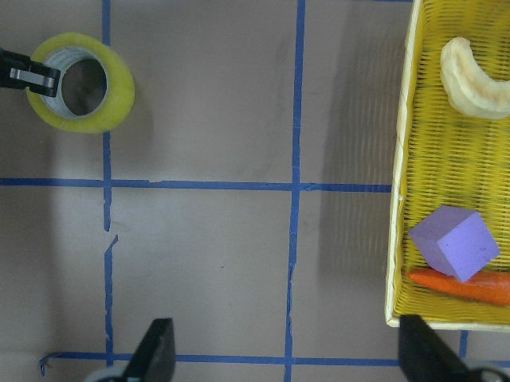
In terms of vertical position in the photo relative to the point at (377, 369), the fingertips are further up.
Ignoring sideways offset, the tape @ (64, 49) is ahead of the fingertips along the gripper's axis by 27.8 centimetres.
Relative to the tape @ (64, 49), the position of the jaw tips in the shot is lower.
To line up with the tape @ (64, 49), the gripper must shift left.
